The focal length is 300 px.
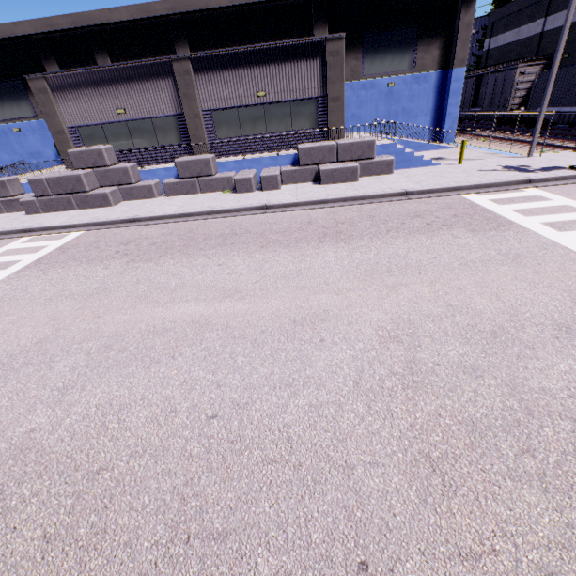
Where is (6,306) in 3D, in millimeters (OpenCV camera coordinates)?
(-7361, 496, 7828)

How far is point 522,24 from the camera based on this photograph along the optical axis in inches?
1211

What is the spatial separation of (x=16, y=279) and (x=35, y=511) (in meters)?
8.65

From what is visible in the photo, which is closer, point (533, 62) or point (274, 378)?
point (274, 378)

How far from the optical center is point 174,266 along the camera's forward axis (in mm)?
9006

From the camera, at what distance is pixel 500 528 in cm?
284

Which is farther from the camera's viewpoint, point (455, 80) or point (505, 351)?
point (455, 80)

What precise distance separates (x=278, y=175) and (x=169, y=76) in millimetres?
8261

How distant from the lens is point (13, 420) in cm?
455

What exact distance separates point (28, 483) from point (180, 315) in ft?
11.7

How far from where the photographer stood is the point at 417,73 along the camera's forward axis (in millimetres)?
22831

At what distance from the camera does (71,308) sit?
739 cm

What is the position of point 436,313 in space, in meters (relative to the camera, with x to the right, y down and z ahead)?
(2.85, 0.49, 5.78)

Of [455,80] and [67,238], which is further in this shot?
[455,80]

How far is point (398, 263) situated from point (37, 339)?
333 inches

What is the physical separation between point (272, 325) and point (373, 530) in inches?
143

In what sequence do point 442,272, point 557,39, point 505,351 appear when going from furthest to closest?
point 557,39 → point 442,272 → point 505,351

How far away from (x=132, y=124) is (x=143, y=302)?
49.9 ft

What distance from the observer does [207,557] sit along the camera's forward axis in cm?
287

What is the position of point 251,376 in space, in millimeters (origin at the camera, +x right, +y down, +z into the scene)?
(-595, 1431, 4846)

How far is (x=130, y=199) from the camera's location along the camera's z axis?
55.3 ft

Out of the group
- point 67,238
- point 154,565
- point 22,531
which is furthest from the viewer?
point 67,238

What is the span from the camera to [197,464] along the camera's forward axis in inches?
144
